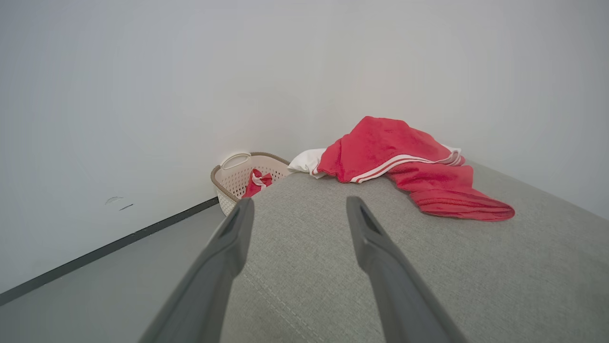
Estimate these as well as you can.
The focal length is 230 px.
the depth at pixel (514, 55)? Answer in centimetres. Tell me briefly.
Answer:
About 49.7 centimetres.
the depth at pixel (434, 32)? Answer in centimetres. Tell me briefly.
Answer:
About 57.9 centimetres.
the depth at pixel (288, 255)? Answer in centimetres. Tell me briefly.
Answer:
About 25.7 centimetres.
the depth at pixel (516, 286)? Answer in centimetres. Tell me briefly.
Answer:
About 22.3 centimetres.
the depth at pixel (70, 170)? Answer in centimetres. Tell me briefly.
Answer:
About 46.0 centimetres.
the depth at pixel (396, 17)? Answer in centimetres. Tell me briefly.
Answer:
About 62.0 centimetres.
Looking at this photo, what's the depth of pixel (549, 30)? Answer in centimetres. Tell me briefly.
Answer:
Pixel (549, 30) sits about 44.5 centimetres away.
